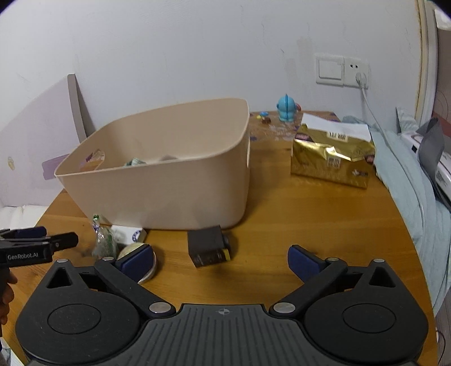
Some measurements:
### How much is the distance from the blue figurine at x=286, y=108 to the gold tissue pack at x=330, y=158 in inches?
10.2 in

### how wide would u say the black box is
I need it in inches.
1.8 in

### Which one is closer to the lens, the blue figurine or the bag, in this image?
the bag

